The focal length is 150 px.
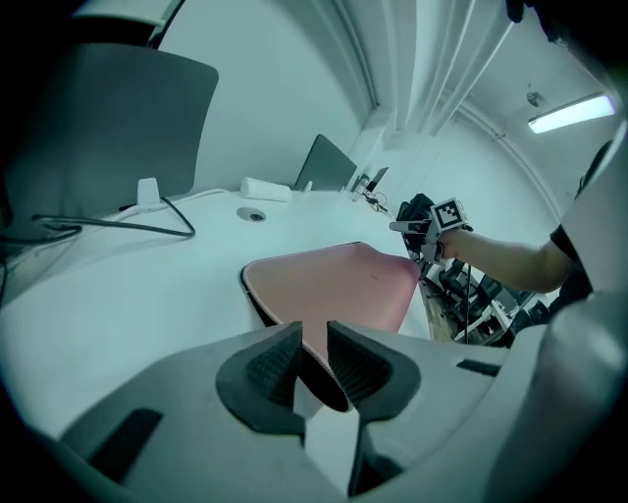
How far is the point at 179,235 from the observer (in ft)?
0.536

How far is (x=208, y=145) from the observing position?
404 mm

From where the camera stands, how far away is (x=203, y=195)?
28.8 cm

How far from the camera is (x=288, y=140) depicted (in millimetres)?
720

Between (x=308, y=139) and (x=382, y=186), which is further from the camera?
(x=382, y=186)

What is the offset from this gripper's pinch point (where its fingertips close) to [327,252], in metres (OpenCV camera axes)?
(0.018, -0.048, 0.196)

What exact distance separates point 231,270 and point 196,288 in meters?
0.051

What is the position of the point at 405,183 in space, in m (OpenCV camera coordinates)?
(1.537, -1.133, 2.158)

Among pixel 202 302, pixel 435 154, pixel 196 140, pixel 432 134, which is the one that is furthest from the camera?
pixel 435 154

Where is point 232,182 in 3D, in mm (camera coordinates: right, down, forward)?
(-379, -313, 597)

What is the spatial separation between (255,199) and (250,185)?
43 mm

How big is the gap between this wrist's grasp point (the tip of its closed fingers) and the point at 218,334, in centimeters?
10.8

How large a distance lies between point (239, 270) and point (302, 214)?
0.291m

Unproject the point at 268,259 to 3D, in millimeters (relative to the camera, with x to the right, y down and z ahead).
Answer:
(-72, 15, 225)

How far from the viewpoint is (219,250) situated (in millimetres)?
202

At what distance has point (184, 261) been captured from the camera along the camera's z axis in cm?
15.8

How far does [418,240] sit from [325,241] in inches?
10.18

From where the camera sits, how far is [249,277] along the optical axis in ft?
0.600

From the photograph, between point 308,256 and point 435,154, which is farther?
point 435,154

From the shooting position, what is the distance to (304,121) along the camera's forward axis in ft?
2.298

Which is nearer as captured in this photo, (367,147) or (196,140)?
(196,140)

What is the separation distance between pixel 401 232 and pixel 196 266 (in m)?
0.460

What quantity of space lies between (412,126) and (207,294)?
314.4 centimetres

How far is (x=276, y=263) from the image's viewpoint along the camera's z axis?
22.4 cm

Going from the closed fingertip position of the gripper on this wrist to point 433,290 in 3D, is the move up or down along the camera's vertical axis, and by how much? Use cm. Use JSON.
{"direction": "down", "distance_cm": 71.5}

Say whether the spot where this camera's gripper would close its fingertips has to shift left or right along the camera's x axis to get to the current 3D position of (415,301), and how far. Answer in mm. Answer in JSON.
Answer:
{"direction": "right", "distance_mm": 256}

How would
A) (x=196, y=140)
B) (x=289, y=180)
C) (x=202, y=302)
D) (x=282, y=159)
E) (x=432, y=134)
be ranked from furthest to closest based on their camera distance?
(x=432, y=134)
(x=289, y=180)
(x=282, y=159)
(x=196, y=140)
(x=202, y=302)
